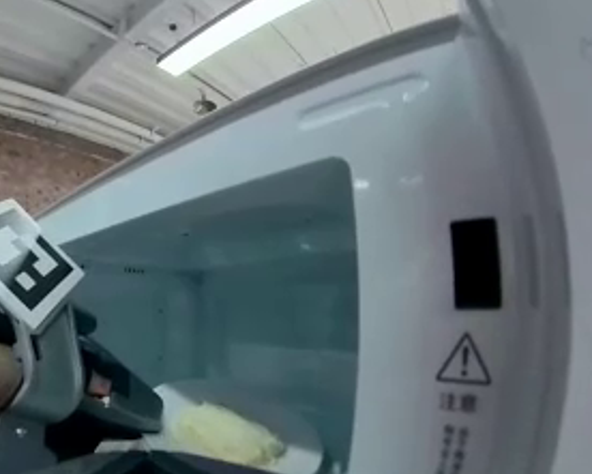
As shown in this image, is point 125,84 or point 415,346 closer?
point 415,346

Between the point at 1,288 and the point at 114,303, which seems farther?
the point at 114,303

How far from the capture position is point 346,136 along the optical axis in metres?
0.095

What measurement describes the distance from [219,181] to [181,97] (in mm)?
2973

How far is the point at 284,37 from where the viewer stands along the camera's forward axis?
225.3 cm

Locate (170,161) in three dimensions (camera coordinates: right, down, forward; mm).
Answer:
(-48, -32, 125)

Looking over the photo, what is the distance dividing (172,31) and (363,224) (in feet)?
7.980

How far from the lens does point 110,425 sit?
0.141 meters

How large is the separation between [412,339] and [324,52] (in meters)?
2.784

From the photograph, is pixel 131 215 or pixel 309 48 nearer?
pixel 131 215

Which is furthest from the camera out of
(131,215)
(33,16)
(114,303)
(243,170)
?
(33,16)

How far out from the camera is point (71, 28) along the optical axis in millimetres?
1649

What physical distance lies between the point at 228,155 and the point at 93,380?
13.1 cm

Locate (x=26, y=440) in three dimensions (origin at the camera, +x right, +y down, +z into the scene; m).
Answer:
(-0.100, 0.082, 0.080)

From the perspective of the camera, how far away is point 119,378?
154 mm

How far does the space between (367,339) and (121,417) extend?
0.482 ft

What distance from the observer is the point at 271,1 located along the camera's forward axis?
1.531 meters

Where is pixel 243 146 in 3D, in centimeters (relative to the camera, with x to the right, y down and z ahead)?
(-1.6, -3.0, 11.0)

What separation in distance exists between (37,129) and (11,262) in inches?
108.08

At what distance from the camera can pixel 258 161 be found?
10.7 centimetres

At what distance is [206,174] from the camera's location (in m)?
0.117

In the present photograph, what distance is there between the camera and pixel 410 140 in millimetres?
87

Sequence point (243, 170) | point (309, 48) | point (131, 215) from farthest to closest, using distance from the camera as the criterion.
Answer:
point (309, 48) > point (131, 215) > point (243, 170)
